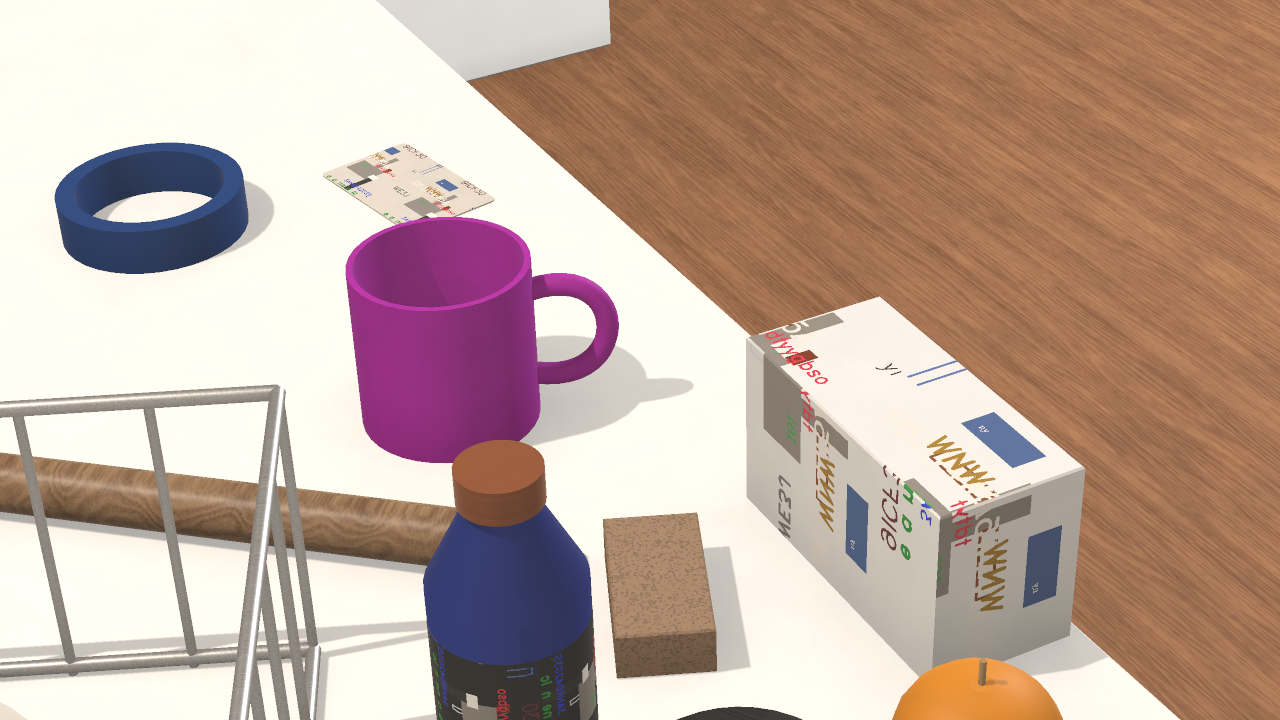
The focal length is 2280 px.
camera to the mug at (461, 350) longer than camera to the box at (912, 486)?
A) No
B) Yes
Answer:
B
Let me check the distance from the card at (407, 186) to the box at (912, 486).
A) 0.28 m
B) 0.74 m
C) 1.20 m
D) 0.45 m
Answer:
D
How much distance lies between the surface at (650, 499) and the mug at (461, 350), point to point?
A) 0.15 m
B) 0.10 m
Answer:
B
